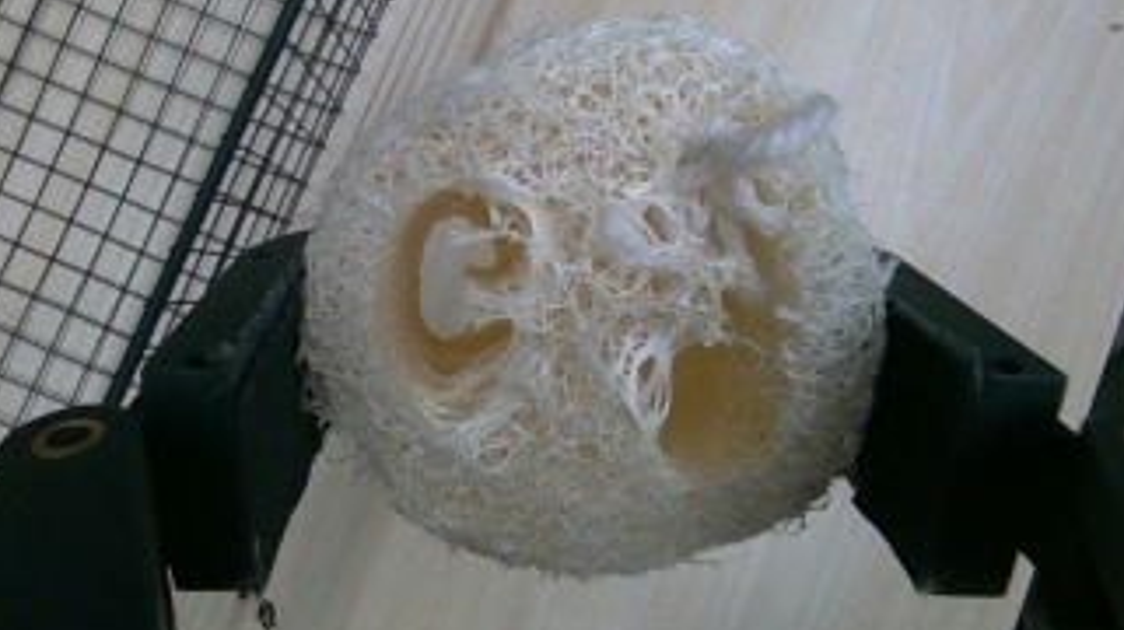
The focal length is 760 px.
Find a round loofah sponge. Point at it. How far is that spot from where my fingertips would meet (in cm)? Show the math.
Where the fingertips would meet: pixel (558, 285), depth: about 11.4 cm
Round loofah sponge: pixel (593, 341), depth: about 6.5 cm
Ahead = object depth - fingertip depth = 6.5 - 11.4 = -4.9 cm
Right of the fingertips: about -0.1 cm
Down from the fingertips: about 0.2 cm
Distance = sqrt(ahead^2 + right^2 + down^2) = sqrt((-4.9)^2 + (-0.1)^2 + 0.2^2) = 4.9 cm
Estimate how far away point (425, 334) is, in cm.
7.0
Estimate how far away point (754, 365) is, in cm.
6.6
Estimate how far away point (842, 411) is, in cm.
6.7
